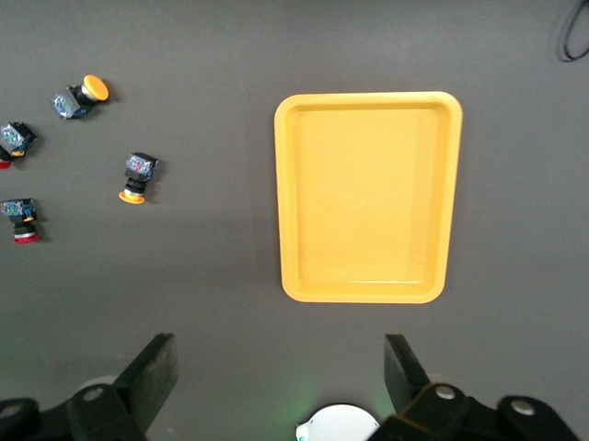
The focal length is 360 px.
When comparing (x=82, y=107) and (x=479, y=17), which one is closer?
(x=479, y=17)

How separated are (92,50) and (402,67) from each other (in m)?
0.468

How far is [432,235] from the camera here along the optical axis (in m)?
0.574

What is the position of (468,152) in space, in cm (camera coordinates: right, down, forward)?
(26.1, -10.6, 53.7)

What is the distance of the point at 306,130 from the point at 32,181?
1.586ft

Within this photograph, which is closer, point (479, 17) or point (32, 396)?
point (479, 17)

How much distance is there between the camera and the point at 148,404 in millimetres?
124

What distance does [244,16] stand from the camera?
0.507 metres

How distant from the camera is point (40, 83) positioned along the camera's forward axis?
0.561 metres

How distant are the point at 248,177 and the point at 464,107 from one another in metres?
0.342

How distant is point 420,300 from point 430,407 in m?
0.523

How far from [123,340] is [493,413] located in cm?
73.8

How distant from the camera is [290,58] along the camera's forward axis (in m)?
0.519

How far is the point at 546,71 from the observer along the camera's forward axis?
49.6cm

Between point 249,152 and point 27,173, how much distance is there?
15.55 inches

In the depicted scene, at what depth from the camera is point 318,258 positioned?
1.993 ft

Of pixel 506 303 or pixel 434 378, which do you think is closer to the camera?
pixel 506 303

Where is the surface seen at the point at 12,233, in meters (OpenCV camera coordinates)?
(-0.523, 0.022, 0.647)

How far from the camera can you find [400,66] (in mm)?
509

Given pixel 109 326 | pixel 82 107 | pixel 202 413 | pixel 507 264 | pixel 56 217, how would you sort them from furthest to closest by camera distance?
pixel 202 413 > pixel 109 326 > pixel 56 217 > pixel 507 264 > pixel 82 107

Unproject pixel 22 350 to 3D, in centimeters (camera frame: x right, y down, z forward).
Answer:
(-56.5, 26.5, 72.6)

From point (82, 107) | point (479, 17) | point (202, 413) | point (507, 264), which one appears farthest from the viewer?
point (202, 413)

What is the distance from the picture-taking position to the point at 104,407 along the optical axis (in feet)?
0.324
